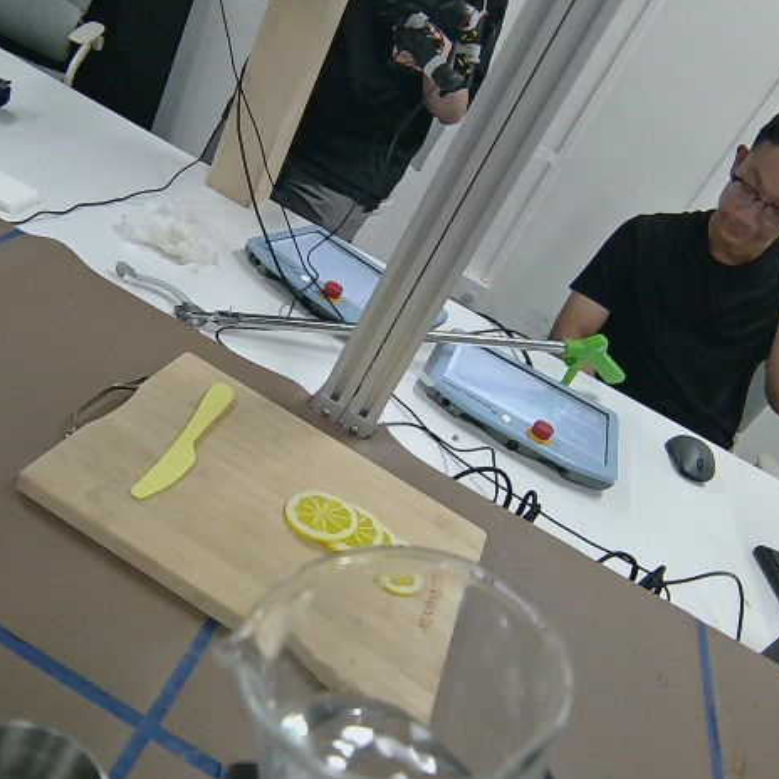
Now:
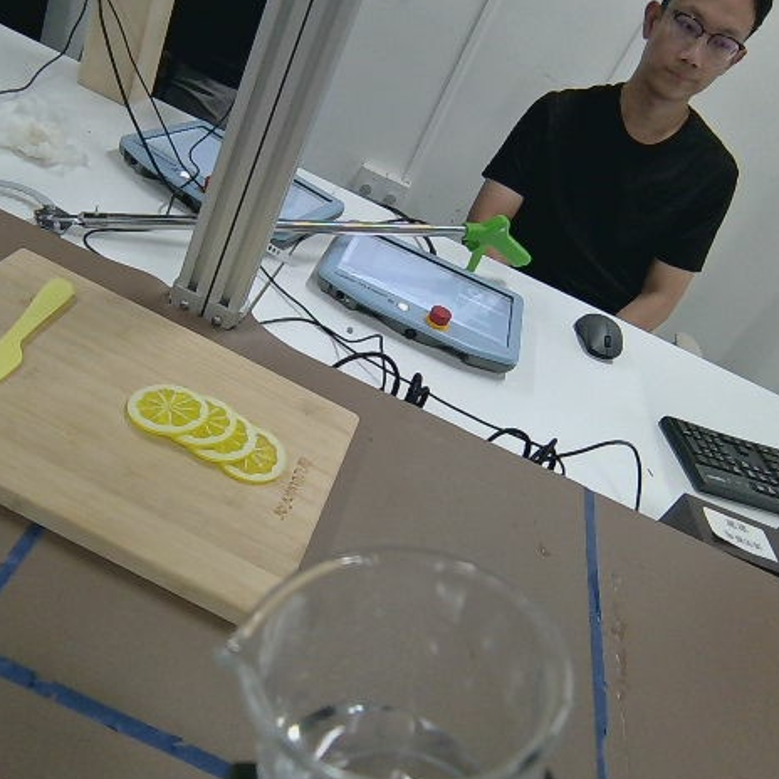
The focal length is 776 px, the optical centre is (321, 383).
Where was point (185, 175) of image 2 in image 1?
[306, 279]
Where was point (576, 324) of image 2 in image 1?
[668, 444]
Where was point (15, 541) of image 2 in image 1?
[195, 634]
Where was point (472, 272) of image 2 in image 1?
[568, 386]
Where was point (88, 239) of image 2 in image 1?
[219, 335]
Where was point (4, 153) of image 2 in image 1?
[145, 249]
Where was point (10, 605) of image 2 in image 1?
[195, 695]
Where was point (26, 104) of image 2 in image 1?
[167, 205]
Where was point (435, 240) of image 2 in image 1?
[534, 354]
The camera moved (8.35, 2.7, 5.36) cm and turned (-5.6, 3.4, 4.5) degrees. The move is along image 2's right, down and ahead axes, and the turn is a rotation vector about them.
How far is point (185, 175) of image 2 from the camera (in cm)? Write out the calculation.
Match in image 1: (306, 279)
Lens distortion: small
With the camera's turn undone = (306, 279) rotated by (5.6, -3.4, -4.5) degrees = (248, 203)
Parallax in x = 248 - 185 = 63 px
Pixels from centre = 248 - 321 = -73 px
Depth = (focal length × move right - pixels from centre × move ahead) / parallax = (776 × 8.35 - (-73) × 5.36) / 63 = (6479.6 - (-391.28)) / 63 = 6870.88 / 63 = 109.1 cm
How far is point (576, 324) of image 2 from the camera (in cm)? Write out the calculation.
Match in image 1: (668, 444)
Lens distortion: small
With the camera's turn undone = (668, 444) rotated by (5.6, -3.4, -4.5) degrees = (614, 343)
Parallax in x = 614 - 576 = 38 px
Pixels from centre = 614 - 321 = 293 px
Depth = (focal length × move right - pixels from centre × move ahead) / parallax = (776 × 8.35 - 293 × 5.36) / 38 = (6479.6 - 1570.48) / 38 = 4909.12 / 38 = 129.2 cm
